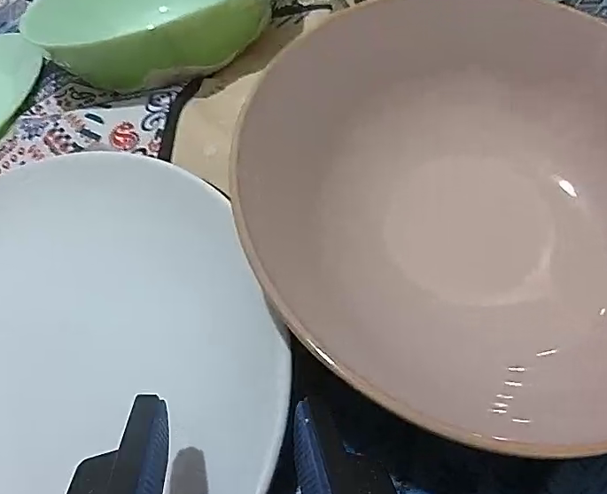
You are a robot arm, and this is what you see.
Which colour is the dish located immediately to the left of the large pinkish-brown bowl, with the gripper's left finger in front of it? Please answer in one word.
White
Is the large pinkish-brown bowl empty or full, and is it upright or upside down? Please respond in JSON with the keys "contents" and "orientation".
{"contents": "empty", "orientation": "upright"}
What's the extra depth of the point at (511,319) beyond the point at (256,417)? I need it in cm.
3.8
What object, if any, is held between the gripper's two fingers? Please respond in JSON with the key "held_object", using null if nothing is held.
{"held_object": null}
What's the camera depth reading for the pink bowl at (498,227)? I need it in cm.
18.2
